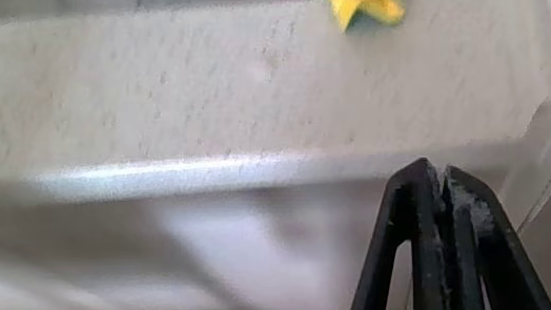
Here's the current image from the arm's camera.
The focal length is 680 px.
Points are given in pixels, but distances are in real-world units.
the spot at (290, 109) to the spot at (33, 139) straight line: 14 centimeters
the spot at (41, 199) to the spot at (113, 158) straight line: 6 centimeters
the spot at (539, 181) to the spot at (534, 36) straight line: 10 centimeters
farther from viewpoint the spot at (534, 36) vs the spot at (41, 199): the spot at (41, 199)
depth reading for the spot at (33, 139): 40 centimeters
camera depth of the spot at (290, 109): 38 centimeters
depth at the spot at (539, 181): 41 centimeters
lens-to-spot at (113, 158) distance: 39 centimeters
